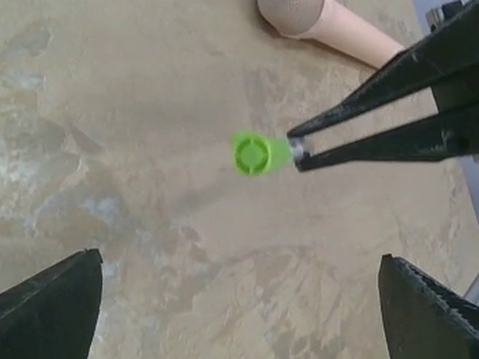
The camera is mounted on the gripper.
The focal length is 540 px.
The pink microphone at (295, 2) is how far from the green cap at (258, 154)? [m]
It comes to 0.252 m.
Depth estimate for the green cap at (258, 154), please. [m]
I'd estimate 0.173 m.
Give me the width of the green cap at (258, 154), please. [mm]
12 mm, roughly.
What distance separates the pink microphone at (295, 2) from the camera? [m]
Looks like 0.393 m.
